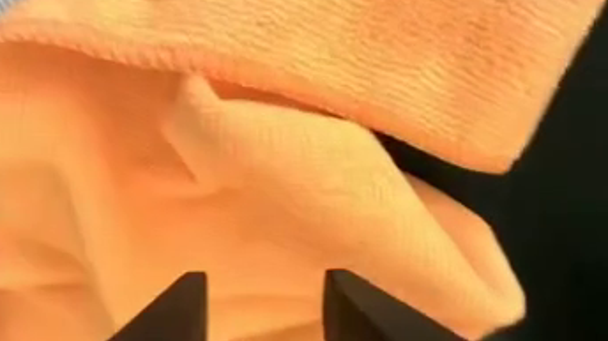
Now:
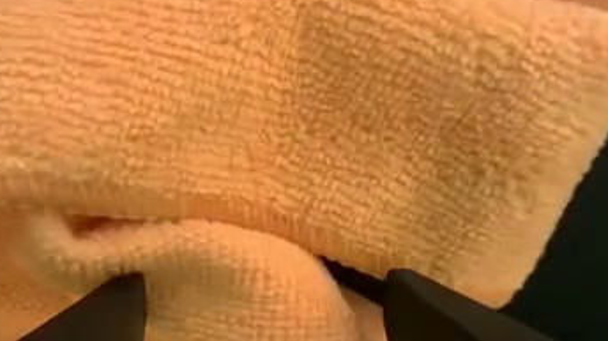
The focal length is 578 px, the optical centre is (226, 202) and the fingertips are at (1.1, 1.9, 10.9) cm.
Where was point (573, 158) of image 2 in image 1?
[558, 52]
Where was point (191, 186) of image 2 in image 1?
[293, 68]
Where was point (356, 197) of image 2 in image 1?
[405, 83]
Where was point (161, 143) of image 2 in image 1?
[276, 32]
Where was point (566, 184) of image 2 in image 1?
[553, 73]
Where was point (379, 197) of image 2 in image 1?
[421, 83]
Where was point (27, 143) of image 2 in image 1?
[189, 26]
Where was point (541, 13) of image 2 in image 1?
out of view
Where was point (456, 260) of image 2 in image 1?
[476, 132]
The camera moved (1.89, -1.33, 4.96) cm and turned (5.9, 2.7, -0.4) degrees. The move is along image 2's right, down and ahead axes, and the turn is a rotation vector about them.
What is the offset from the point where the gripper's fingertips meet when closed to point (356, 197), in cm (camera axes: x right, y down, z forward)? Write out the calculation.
Match in image 1: (405, 83)
Lens distortion: small
With the camera's turn undone = (405, 83) rotated by (-5.9, -2.7, 0.4) degrees = (374, 146)
Disparity in y = 146 - 197 = -51 px
Pixels from centre = 146 - 202 = -56 px
Depth = (focal length * move down - pixels from centre * move ahead) / disparity = (578 * (-1.33) - (-56) * 4.96) / (-51) = (-768.74 - (-277.76)) / (-51) = -490.98 / (-51) = 9.6 cm
Right of the camera = (x - centre x) * depth / focal length = (356 - 226) * 9.6 / 578 = 2.2 cm
Down from the camera = (y - centre y) * depth / focal length = (197 - 202) * 9.6 / 578 = -0.1 cm
From the fingertips = (right, down, depth) - fingertips = (2.2, -0.1, 9.6) - (1.1, 1.9, 10.9) = (1.1, -2.0, -1.3) cm
Between the fingers? no
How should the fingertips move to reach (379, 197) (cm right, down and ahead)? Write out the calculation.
Match in image 1: (421, 83)
Lens distortion: small
With the camera's turn undone = (421, 83) rotated by (-5.9, -2.7, 0.4) degrees = (389, 146)
Disparity in y = 146 - 197 = -51 px
Pixels from centre = 146 - 202 = -56 px
Depth = (focal length * move down - pixels from centre * move ahead) / disparity = (578 * (-1.33) - (-56) * 4.96) / (-51) = (-768.74 - (-277.76)) / (-51) = -490.98 / (-51) = 9.6 cm
Right of the camera = (x - centre x) * depth / focal length = (379 - 226) * 9.6 / 578 = 2.5 cm
Down from the camera = (y - centre y) * depth / focal length = (197 - 202) * 9.6 / 578 = -0.1 cm
From the fingertips = (right, down, depth) - fingertips = (2.5, -0.1, 9.6) - (1.1, 1.9, 10.9) = (1.4, -2.0, -1.3) cm
Between the fingers? no
